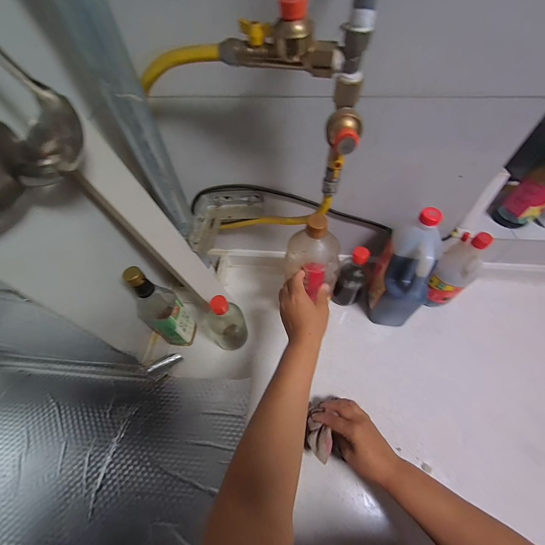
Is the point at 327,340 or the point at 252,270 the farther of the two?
the point at 252,270

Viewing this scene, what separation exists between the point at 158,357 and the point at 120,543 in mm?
300

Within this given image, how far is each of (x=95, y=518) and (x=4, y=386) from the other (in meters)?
0.374

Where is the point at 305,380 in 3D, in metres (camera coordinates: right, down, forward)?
(0.046, 0.150, 0.348)

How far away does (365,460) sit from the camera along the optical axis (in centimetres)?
38.3

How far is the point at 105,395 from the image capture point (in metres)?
0.545

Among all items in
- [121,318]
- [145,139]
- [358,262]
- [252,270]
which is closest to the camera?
[145,139]

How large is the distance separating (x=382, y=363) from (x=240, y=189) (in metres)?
0.499

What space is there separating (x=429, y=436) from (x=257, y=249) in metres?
0.542

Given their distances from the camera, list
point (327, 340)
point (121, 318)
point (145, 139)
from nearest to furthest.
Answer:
point (145, 139), point (121, 318), point (327, 340)

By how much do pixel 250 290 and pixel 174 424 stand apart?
339mm

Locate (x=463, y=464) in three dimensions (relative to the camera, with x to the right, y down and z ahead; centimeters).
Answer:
(35.1, 35.4, 46.4)

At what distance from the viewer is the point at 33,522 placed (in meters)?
0.452

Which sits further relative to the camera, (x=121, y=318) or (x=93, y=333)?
(x=121, y=318)

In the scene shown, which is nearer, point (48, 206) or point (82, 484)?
point (48, 206)

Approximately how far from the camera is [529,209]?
0.542m

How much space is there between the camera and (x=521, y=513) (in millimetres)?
423

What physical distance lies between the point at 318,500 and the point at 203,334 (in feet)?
1.286

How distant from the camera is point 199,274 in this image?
0.523 metres

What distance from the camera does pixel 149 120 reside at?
0.345 metres

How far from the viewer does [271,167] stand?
0.513 meters

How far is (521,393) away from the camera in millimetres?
528

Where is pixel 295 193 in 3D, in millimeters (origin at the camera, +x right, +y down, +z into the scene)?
(47, -167, 531)
